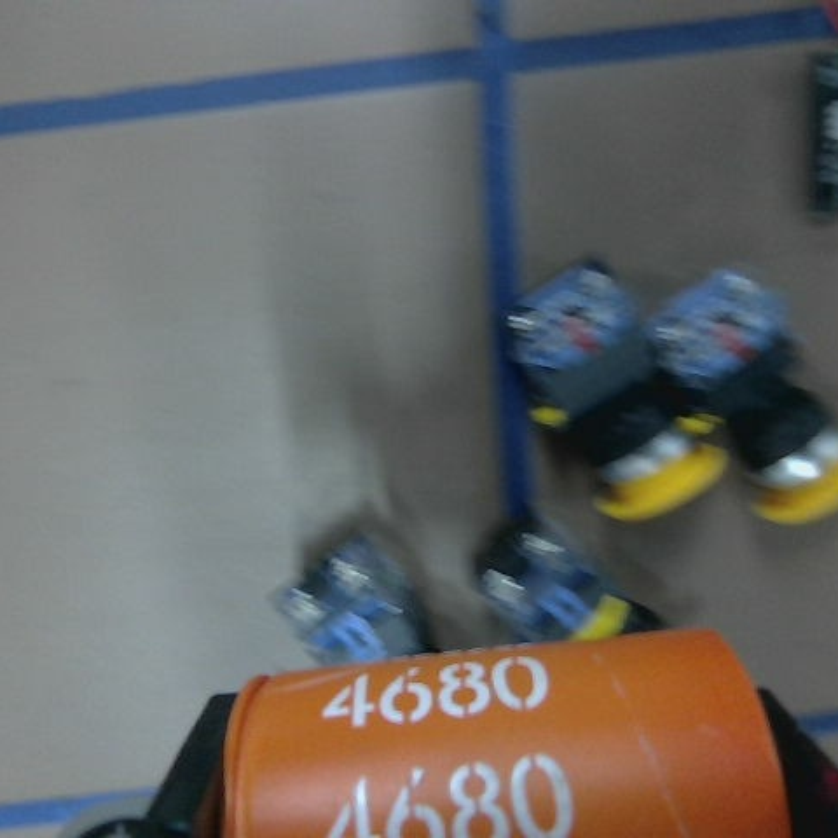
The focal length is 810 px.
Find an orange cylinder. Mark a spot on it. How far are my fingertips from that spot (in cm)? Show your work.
Where the fingertips would meet: at (482, 712), depth ≈ 16.0 cm
Orange cylinder: at (638, 734), depth ≈ 11.0 cm
Ahead = object depth − fingertip depth = 11.0 − 16.0 = -5.0 cm
Right of the fingertips ≈ 1.7 cm
Down from the fingertips ≈ -1.5 cm
Total distance = √(ahead² + right² + down²) = √((-5.0)² + 1.7² + (-1.5)²) = 5.5 cm
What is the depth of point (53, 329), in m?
0.28
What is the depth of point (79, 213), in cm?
27.7
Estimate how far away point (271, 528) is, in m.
0.30
